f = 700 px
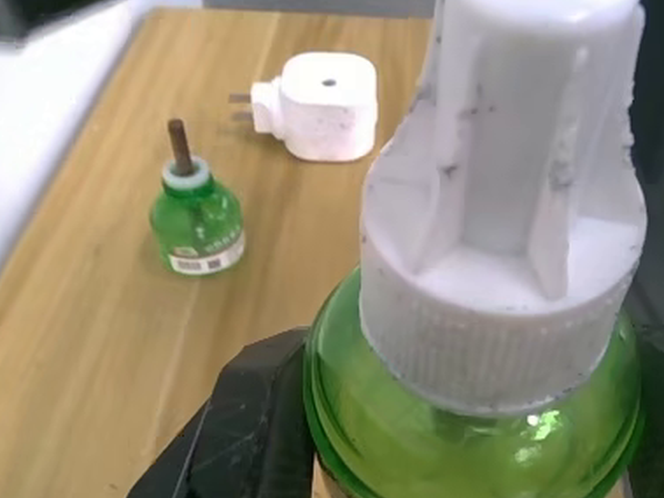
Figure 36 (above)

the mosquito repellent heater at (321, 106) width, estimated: 8 cm
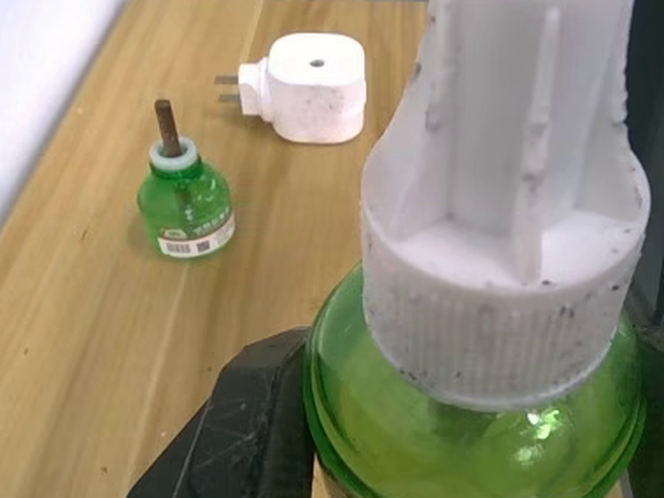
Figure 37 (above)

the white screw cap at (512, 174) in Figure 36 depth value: 6 cm
